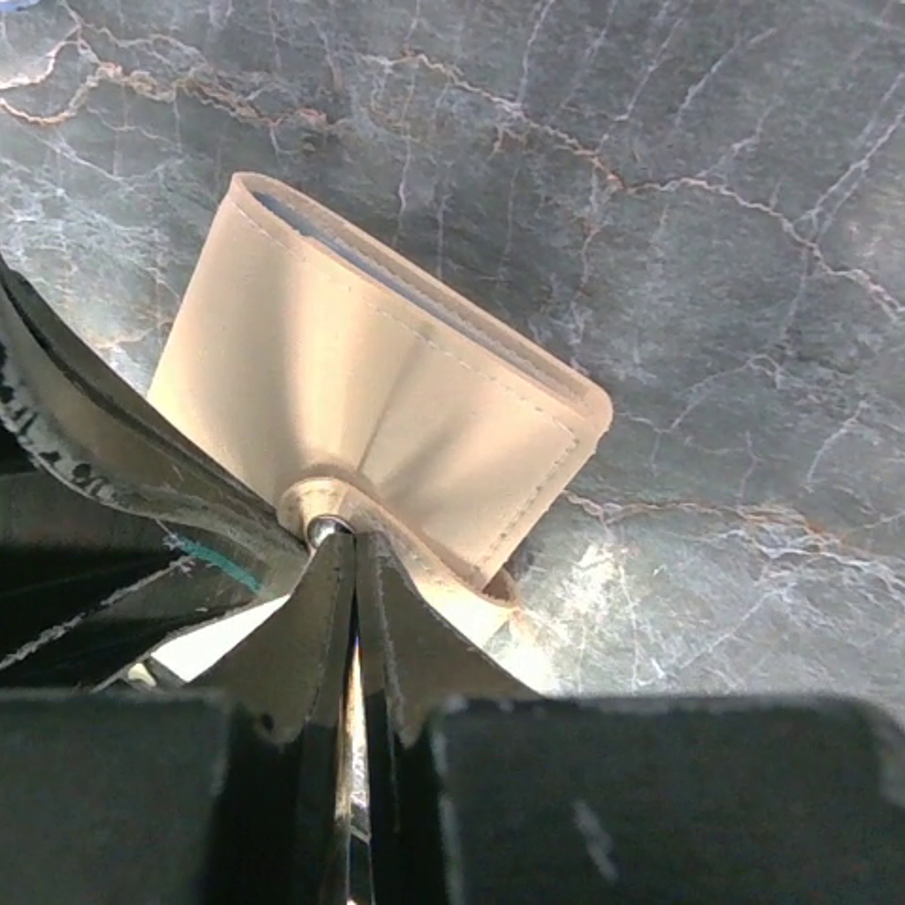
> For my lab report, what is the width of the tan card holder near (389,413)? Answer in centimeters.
5.1 centimeters
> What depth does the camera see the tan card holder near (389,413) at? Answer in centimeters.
14.1 centimeters
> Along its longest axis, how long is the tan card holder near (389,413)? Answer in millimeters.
75 millimeters
